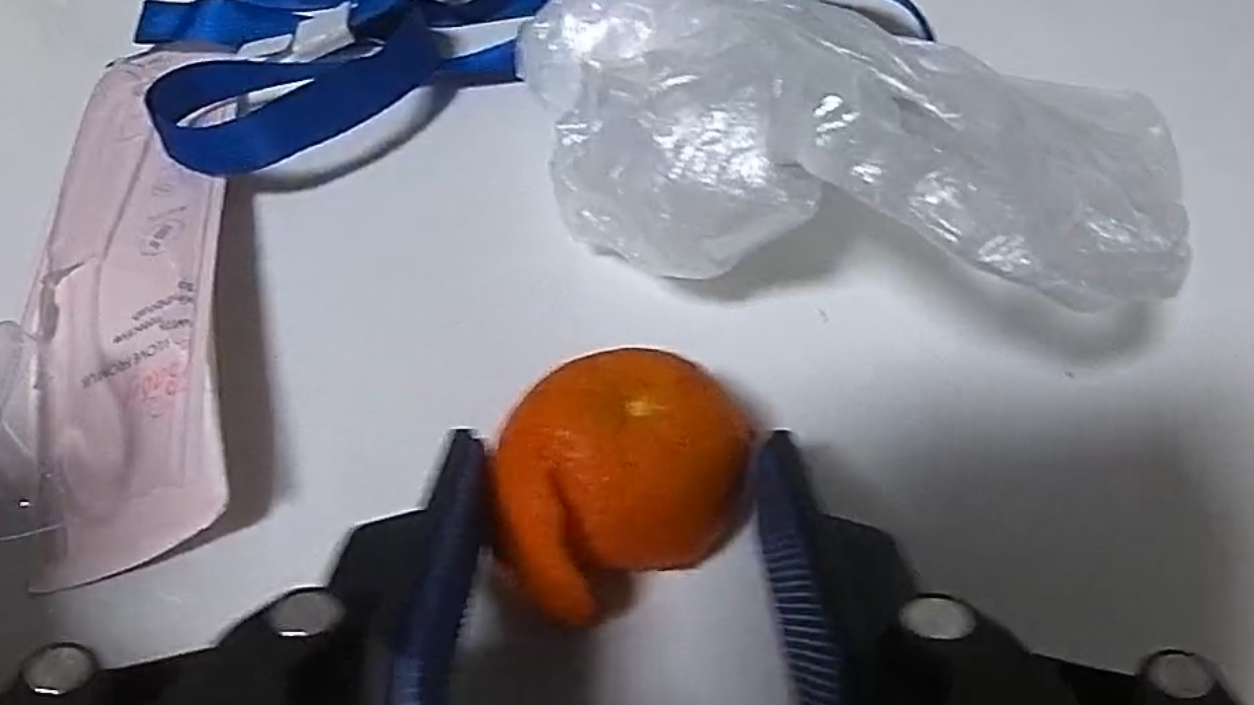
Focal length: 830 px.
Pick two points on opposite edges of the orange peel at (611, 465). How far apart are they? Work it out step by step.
Real size ≈ 3.4 cm
Edges: (555, 369), (672, 570)
Size in the image = √((672 - 555)² + (570 - 369)²) = 233 px
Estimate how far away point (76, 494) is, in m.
0.137
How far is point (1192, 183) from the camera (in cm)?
16.3
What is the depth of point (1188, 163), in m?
0.167
